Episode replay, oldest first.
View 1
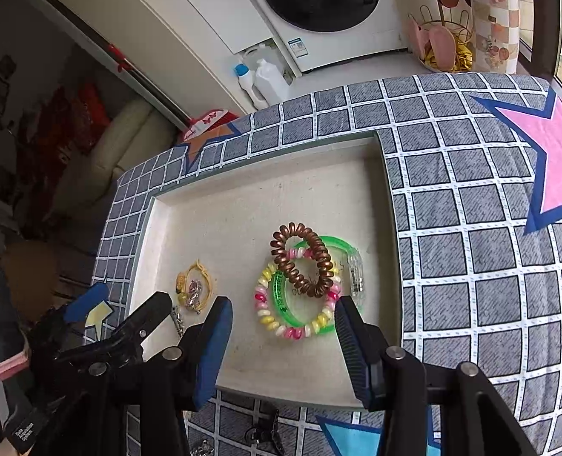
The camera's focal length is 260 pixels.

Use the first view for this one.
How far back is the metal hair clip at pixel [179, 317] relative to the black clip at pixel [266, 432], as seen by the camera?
approximately 9.5 centimeters
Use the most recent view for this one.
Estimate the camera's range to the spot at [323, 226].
approximately 22.6 centimeters
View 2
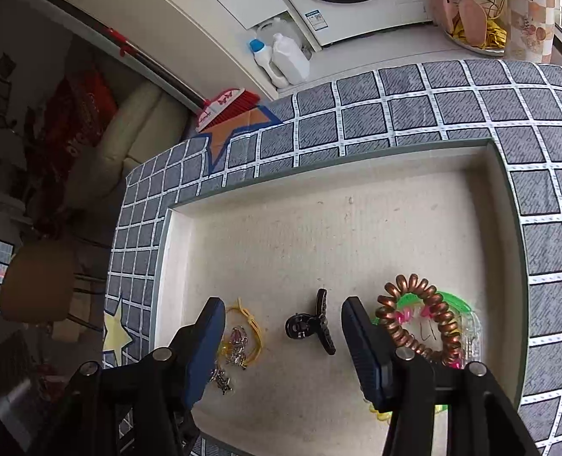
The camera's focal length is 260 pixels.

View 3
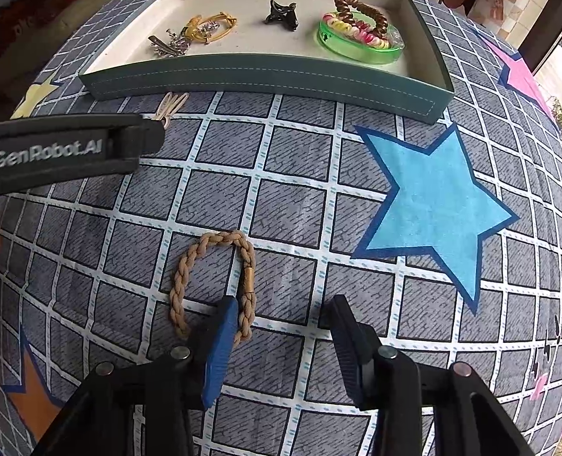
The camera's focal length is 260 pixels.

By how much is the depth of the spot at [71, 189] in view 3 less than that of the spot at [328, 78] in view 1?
100.5 centimeters
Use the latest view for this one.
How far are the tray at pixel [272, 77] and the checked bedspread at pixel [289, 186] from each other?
approximately 7.6 centimeters
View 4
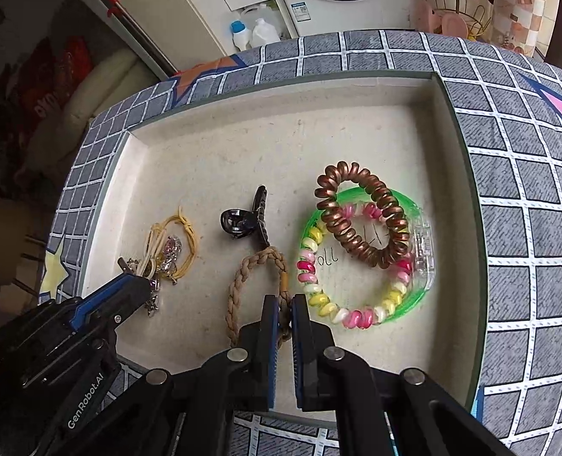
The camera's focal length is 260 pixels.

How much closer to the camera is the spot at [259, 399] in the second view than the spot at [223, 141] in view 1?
17.4 centimeters
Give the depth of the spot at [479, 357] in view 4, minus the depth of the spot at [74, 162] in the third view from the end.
-133.0 centimeters
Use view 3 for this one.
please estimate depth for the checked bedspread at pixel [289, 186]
approximately 14.6 centimeters
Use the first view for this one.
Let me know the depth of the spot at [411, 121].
approximately 22.7 centimeters
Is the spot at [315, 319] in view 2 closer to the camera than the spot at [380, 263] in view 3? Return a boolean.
false
